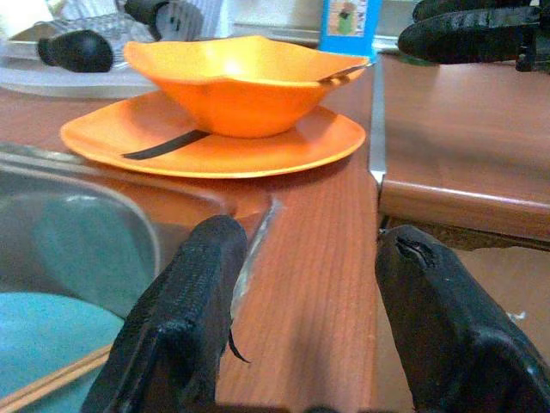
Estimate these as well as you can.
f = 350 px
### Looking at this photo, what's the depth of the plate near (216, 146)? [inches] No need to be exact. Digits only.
11

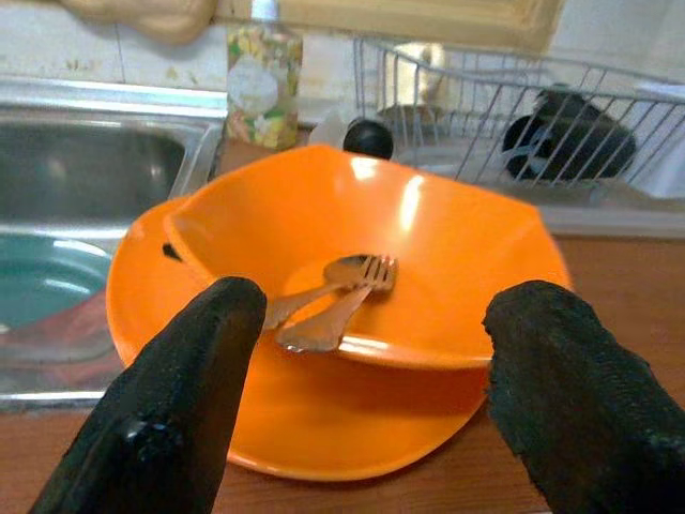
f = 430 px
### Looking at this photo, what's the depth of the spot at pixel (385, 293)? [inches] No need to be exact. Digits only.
10

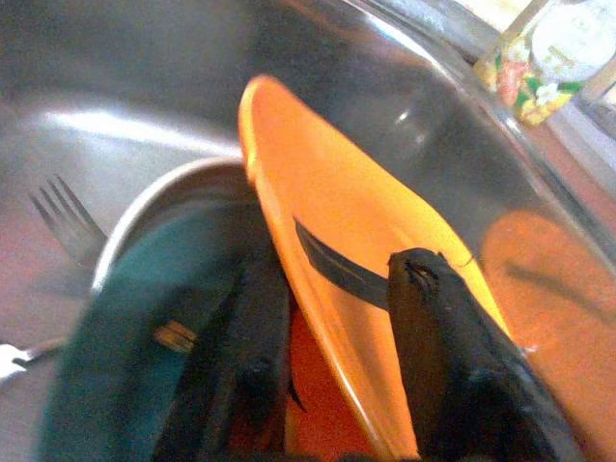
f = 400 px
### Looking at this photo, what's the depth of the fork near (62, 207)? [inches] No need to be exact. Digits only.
9

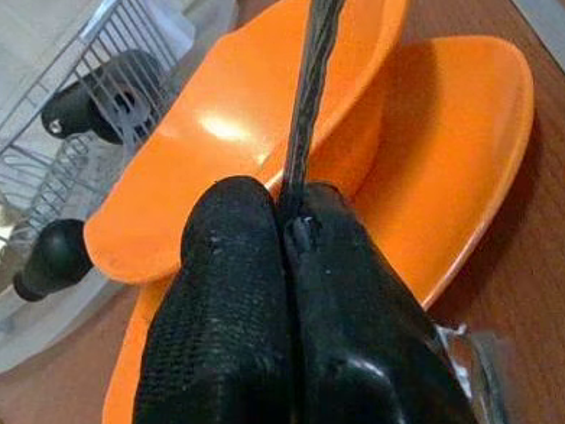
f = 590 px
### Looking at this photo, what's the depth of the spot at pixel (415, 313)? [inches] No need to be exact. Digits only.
3

